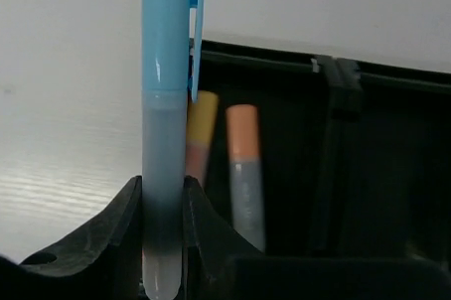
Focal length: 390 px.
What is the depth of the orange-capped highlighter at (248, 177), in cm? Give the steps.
True size ~ 2.3 cm
Edge pixels: (230, 179), (260, 177)
Size in the image = sqrt((260 - 230)**2 + (179 - 177)**2) = 30 px
Distance = focal length * true size / size in the image = 390 * 2.3 / 30 = 29.9 cm
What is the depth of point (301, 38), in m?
0.334
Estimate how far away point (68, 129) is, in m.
0.344
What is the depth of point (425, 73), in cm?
28.2
